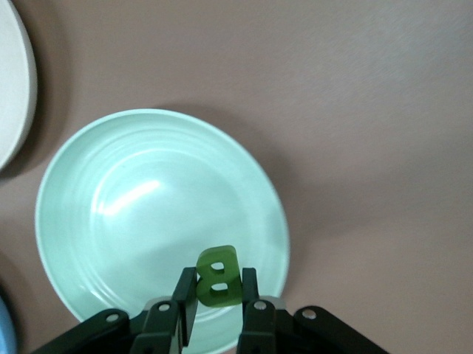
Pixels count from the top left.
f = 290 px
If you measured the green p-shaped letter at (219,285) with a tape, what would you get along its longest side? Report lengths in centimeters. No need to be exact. 3 centimeters.
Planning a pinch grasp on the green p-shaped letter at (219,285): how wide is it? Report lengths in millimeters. 21 millimeters.
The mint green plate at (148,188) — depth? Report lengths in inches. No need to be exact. 9 inches.
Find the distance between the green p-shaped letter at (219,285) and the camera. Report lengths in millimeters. 154 millimeters.
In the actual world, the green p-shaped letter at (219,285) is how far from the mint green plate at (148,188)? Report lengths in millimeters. 109 millimeters.
